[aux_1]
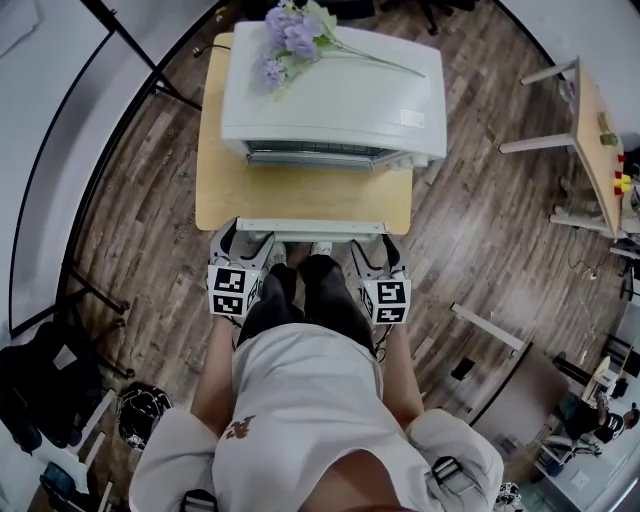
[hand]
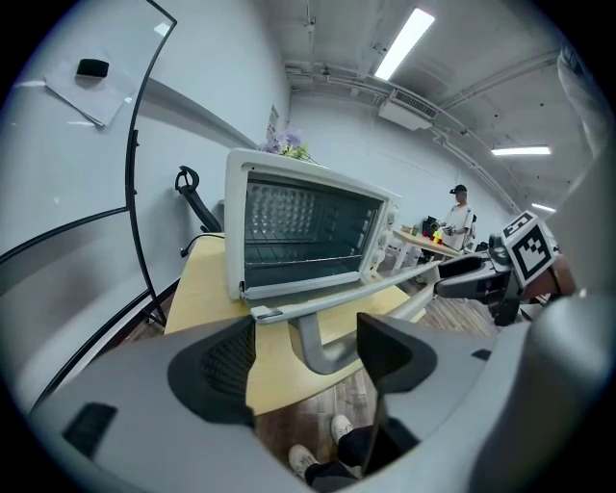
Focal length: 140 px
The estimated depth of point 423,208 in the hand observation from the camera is 3.0 m.
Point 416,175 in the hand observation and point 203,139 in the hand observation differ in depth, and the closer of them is point 203,139 in the hand observation.
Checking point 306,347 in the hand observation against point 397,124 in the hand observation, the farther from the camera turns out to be point 397,124 in the hand observation.
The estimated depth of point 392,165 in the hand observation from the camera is 2.7 m.
